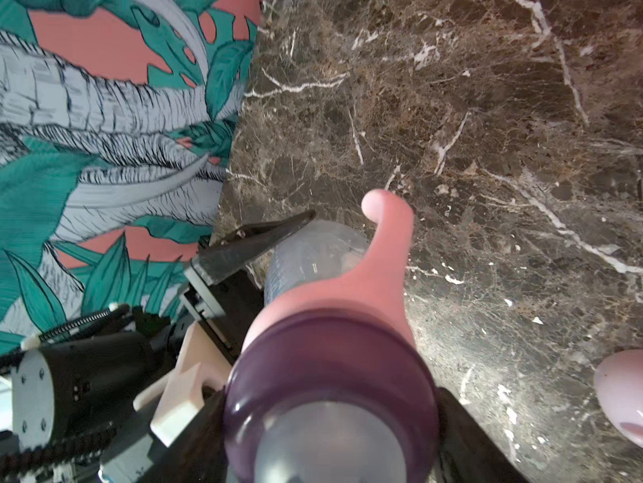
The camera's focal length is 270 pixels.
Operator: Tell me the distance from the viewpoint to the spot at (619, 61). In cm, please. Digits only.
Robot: 23.0
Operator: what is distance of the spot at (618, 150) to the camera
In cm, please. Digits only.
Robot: 23.0
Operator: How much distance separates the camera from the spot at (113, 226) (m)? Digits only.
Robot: 0.589
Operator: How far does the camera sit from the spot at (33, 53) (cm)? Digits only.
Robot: 42.1
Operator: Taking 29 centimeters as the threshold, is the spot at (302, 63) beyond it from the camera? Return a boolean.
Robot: True
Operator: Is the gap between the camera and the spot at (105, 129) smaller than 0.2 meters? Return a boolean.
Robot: False
